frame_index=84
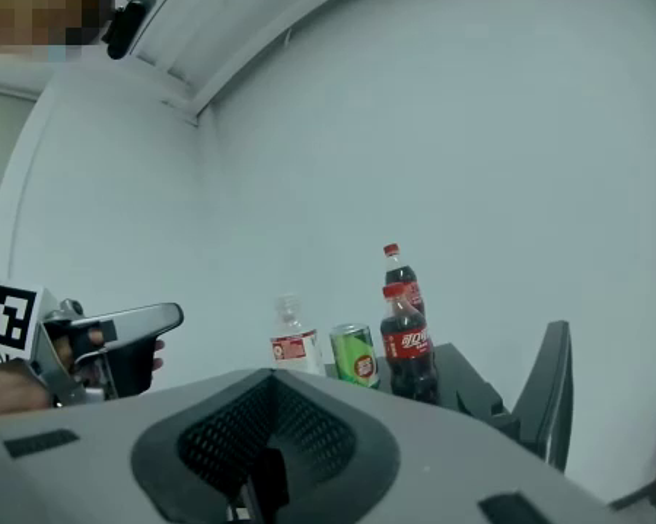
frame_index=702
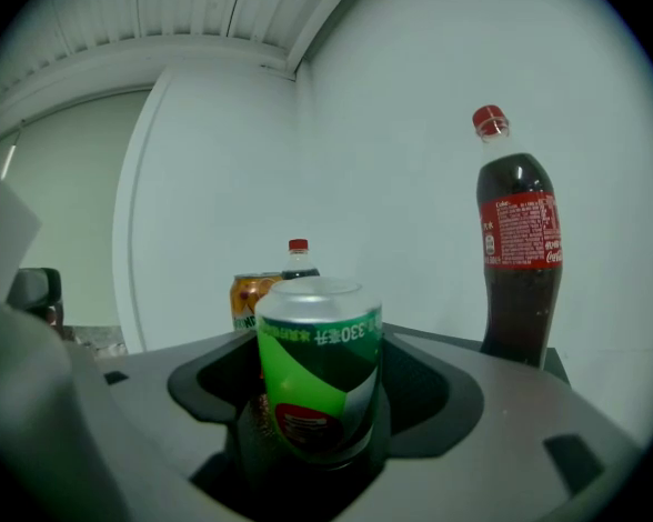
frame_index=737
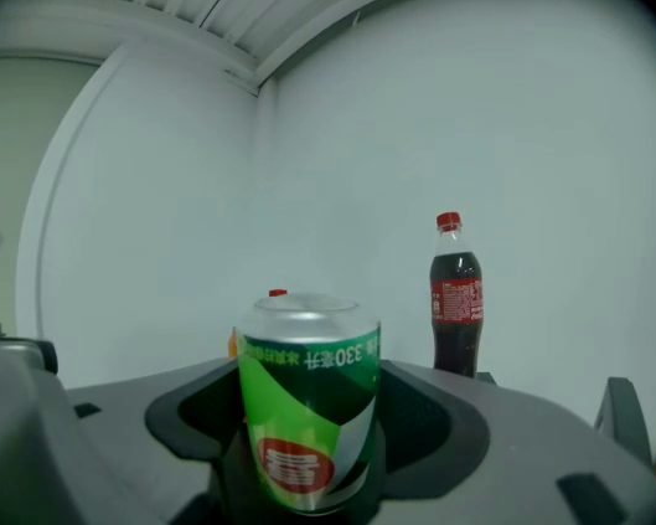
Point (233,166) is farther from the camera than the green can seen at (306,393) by 865 mm.
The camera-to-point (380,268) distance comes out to 599 mm.
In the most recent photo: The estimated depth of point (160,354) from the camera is 522 mm.
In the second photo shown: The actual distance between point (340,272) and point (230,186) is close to 711 mm.
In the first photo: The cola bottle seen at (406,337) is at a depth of 271 mm.
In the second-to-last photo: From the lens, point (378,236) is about 598 mm away.
